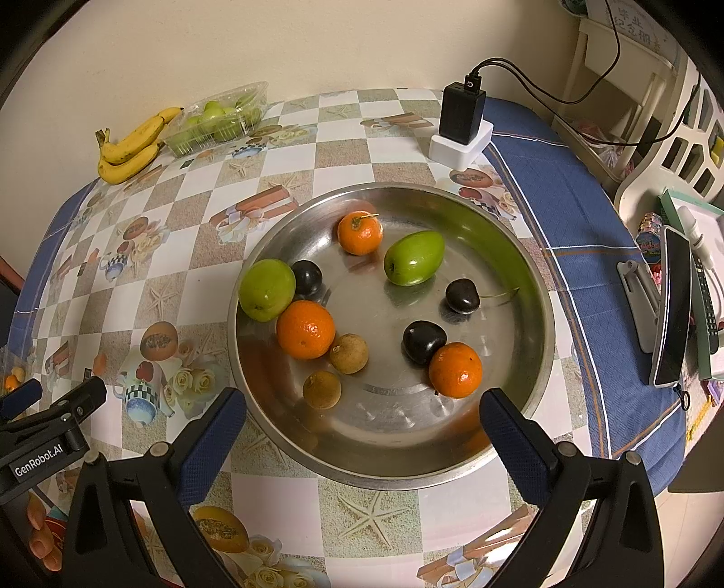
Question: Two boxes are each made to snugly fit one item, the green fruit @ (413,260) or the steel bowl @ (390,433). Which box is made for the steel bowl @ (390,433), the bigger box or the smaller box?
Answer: The bigger box

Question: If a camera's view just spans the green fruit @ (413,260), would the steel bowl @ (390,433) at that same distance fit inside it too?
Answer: No

